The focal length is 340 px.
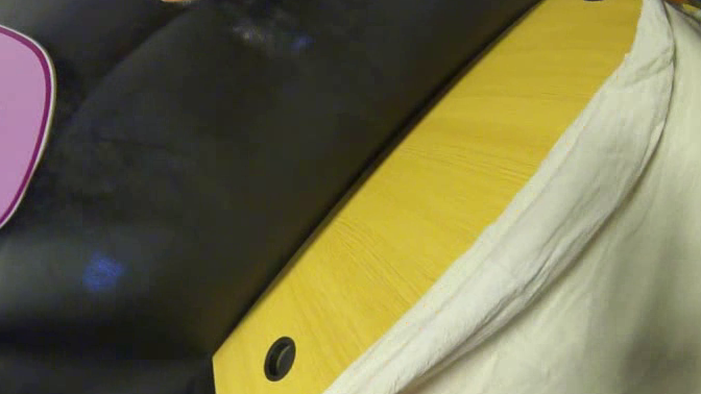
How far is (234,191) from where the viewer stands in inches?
13.97

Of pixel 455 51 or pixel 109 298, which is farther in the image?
pixel 455 51

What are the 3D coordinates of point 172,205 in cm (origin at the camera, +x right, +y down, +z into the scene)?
(-18.8, 0.2, 32.3)

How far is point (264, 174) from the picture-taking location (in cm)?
36.8

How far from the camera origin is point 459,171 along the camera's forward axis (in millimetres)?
320

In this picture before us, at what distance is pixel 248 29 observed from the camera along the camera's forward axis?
1.048 feet

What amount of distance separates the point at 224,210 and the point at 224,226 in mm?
22

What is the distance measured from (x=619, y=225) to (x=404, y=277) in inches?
6.95

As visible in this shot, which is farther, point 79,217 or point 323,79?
point 323,79

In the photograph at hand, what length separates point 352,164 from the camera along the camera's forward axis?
417 mm

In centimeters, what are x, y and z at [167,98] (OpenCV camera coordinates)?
(-18.0, -12.7, 29.6)

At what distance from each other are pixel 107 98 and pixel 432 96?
400 millimetres

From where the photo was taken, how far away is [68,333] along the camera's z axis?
0.875ft

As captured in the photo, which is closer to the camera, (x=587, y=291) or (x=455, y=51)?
(x=587, y=291)

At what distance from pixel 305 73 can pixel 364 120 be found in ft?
0.32

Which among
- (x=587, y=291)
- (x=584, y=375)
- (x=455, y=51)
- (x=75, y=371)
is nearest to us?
(x=584, y=375)

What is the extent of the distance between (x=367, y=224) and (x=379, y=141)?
13.7 centimetres

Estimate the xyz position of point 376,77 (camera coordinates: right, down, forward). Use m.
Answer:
(0.033, -0.174, 0.400)

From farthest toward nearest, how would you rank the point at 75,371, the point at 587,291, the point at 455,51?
the point at 455,51 > the point at 75,371 > the point at 587,291

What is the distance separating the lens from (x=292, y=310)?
34.5 cm

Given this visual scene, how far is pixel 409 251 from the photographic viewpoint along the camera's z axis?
0.943 feet

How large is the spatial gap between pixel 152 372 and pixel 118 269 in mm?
177

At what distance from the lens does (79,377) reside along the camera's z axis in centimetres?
26.5
